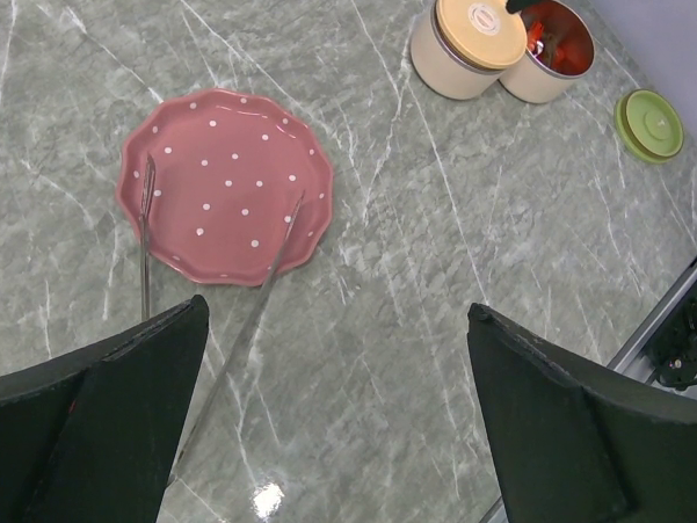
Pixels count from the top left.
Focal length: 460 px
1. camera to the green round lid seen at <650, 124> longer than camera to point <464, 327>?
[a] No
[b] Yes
[b] Yes
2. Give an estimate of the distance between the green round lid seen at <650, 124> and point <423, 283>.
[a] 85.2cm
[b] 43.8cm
[b] 43.8cm
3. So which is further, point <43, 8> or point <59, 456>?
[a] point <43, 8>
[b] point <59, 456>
[a] point <43, 8>
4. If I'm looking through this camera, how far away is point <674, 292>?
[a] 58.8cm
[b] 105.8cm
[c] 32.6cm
[a] 58.8cm
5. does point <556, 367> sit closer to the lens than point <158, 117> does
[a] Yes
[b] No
[a] Yes
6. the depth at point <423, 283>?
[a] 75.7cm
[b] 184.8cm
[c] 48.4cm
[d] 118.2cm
[c] 48.4cm
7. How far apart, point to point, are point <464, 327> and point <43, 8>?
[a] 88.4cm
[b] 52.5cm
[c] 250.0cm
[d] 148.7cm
[b] 52.5cm
